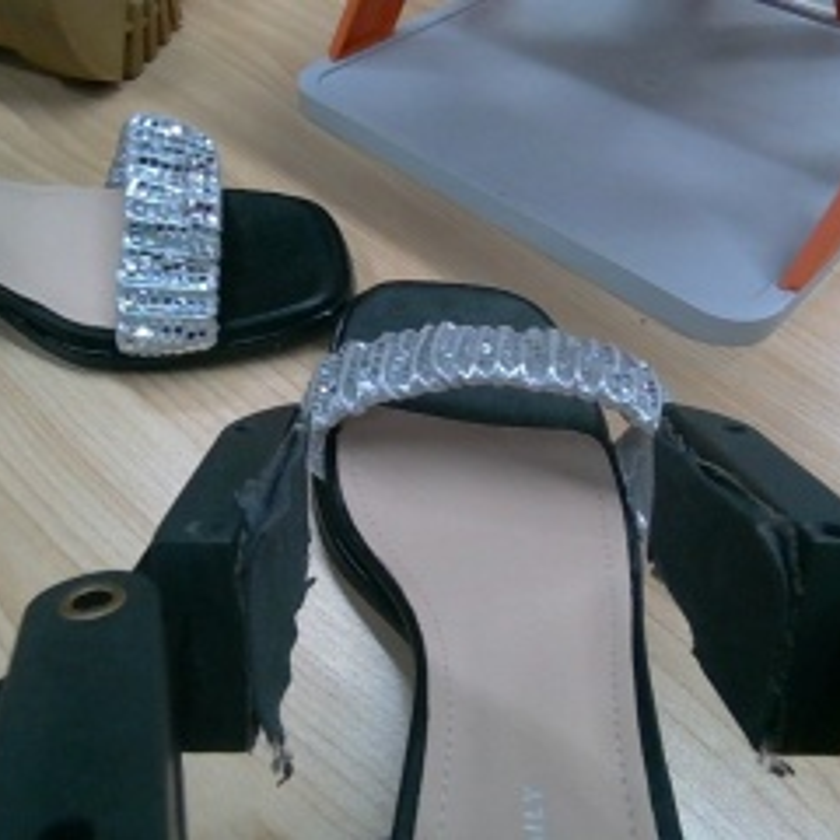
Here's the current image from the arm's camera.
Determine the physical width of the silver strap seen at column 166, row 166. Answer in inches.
about 1 inch

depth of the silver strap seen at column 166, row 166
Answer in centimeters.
about 25 centimeters

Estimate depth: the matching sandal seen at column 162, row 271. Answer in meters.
about 0.23 meters

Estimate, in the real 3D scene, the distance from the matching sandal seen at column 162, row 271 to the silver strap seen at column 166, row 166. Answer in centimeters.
about 4 centimeters

